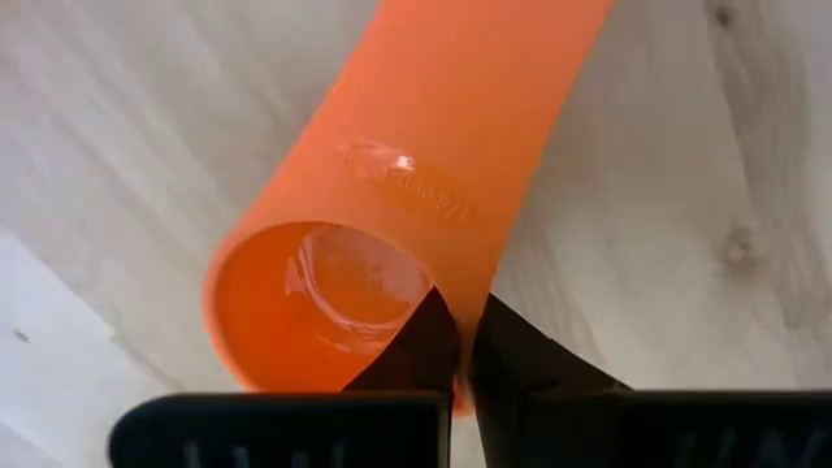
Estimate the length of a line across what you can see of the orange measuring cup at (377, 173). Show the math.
True span ≈ 4.5 cm
Edges: (298, 141), (508, 226)
Span in pixels = √((508 - 298)² + (226 - 141)²) = 227 px
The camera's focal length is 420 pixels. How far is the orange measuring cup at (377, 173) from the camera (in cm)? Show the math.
Depth = focal length × true span / span in pixels = 420 × 4.5 / 227 = 8.3 cm
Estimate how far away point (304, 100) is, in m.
0.098
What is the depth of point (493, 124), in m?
0.080
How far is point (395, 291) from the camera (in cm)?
11.0
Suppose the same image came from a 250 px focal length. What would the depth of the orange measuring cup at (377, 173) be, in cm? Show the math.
Depth = focal length × true span / span in pixels = 250 × 4.5 / 227 = 5.0 cm
